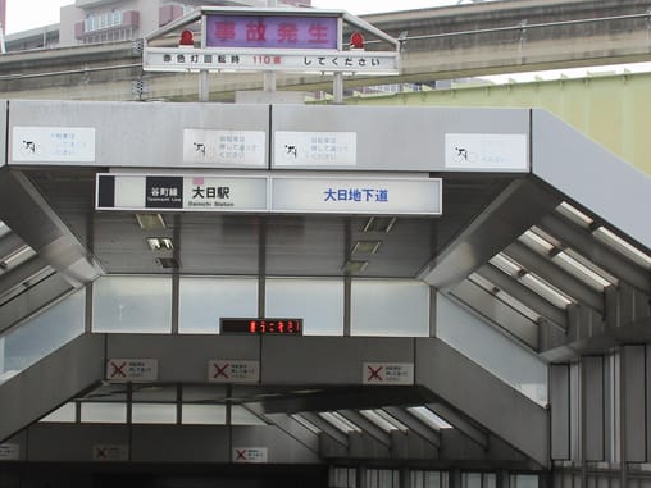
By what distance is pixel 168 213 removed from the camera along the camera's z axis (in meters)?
13.5

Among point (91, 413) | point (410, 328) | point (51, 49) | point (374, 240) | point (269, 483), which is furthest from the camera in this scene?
point (51, 49)

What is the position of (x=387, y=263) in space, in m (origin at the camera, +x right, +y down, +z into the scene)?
(0.74, 0.23, 19.01)

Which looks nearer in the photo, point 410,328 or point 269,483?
point 410,328

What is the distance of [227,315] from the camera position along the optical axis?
20.6m

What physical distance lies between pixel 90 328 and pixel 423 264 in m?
4.76

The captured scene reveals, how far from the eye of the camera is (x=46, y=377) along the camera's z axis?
21.4 meters

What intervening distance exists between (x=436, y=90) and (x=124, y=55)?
9671mm

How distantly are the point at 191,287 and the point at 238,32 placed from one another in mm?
7275

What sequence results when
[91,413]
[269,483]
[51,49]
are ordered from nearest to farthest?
[91,413] < [269,483] < [51,49]

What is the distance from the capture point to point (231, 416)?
27666 millimetres

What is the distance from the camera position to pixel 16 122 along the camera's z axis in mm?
12756

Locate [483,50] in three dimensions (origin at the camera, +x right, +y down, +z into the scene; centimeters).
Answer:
(343, -419, 3456)

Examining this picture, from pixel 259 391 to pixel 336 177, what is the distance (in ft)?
40.0

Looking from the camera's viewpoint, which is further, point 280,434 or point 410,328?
point 280,434

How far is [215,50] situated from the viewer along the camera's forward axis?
13.7 metres

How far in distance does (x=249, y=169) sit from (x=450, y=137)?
1.67 meters

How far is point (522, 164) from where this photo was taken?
12822 millimetres

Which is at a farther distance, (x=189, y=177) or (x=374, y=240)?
(x=374, y=240)

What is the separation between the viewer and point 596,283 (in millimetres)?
17069

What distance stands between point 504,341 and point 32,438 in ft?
28.9

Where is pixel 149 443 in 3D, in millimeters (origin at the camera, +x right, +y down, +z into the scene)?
(-2932, 3326, 26511)

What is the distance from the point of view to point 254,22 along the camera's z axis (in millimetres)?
13900
